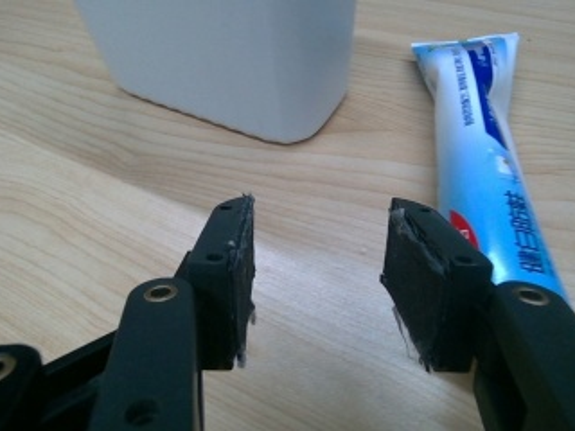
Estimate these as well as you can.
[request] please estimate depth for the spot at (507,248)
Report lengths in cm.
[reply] 12.1cm
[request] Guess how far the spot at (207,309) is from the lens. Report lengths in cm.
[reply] 7.7cm
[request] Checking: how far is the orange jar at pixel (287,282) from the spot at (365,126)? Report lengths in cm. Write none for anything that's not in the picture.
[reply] none
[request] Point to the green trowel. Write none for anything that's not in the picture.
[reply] none
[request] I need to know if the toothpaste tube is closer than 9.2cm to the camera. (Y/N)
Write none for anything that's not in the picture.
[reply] N
